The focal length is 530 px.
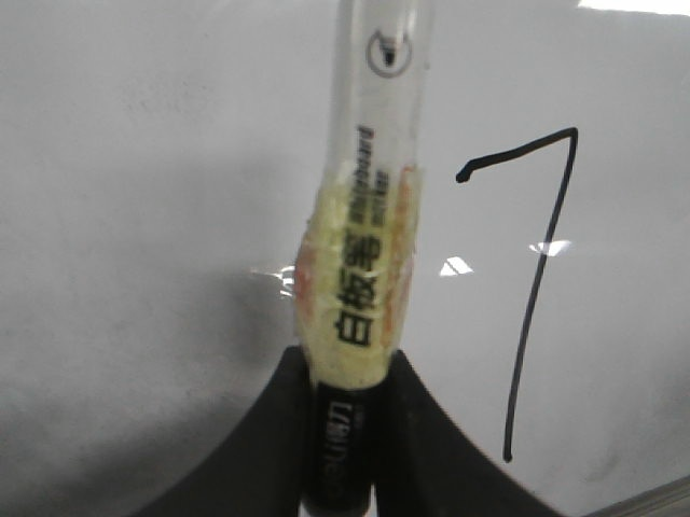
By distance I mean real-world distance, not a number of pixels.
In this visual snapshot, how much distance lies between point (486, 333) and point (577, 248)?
50mm

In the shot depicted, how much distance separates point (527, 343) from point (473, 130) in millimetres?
83

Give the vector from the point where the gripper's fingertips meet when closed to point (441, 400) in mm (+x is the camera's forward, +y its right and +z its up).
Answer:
(73, 35, -25)

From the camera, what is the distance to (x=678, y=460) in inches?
9.55

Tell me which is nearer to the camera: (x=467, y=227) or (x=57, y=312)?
(x=57, y=312)

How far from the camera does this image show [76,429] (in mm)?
147

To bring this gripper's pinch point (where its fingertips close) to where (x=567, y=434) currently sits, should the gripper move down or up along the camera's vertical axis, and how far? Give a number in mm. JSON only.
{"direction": "down", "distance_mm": 46}

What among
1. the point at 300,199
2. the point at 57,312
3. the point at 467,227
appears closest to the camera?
the point at 57,312

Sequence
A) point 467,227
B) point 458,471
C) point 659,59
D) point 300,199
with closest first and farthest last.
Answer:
1. point 458,471
2. point 300,199
3. point 467,227
4. point 659,59

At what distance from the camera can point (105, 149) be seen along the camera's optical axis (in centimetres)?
14.3

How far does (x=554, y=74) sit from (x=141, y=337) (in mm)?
164

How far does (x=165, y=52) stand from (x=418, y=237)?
0.315 feet

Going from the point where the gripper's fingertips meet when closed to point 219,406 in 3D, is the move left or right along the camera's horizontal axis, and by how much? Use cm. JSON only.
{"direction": "left", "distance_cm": 3.7}

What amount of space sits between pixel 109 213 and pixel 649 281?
207 millimetres

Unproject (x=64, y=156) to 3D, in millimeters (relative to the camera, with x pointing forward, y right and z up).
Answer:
(140, -73, 21)

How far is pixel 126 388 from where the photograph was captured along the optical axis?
0.494 ft

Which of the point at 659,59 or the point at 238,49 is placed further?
the point at 659,59

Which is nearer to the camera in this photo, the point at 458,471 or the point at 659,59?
the point at 458,471

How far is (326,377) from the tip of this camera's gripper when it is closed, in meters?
0.02

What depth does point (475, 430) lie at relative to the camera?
196 mm

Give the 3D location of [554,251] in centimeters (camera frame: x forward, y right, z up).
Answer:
(20.2, 7.9, -0.5)

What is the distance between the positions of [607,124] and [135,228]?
17.2cm

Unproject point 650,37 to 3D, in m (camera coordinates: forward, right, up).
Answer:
(0.206, 0.117, 0.077)

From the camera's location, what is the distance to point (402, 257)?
0.10 m

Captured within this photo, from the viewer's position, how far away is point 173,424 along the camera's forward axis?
15.6 centimetres

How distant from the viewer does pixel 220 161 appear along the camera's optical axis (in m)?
0.15

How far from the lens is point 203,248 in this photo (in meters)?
0.15
